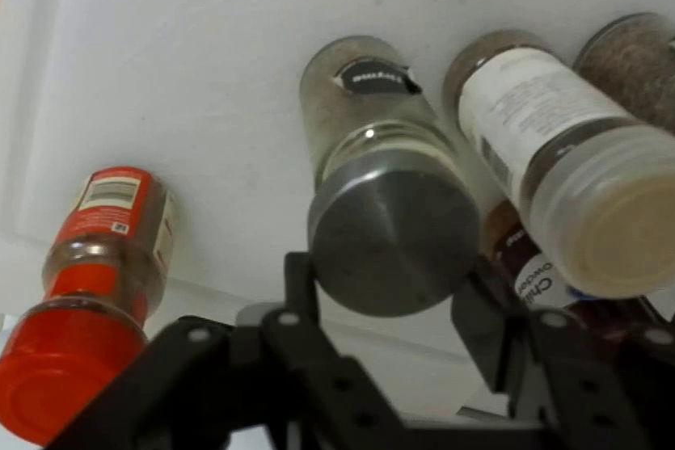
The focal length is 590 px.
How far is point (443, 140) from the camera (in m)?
0.167
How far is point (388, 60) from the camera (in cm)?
20.8
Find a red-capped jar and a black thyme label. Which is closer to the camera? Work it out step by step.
Red-capped jar: at (78, 340), depth: about 16.9 cm
Black thyme label: at (369, 76), depth: about 19.0 cm
Comparison: 16.9 < 19.0
Closer: red-capped jar
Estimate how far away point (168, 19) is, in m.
0.220
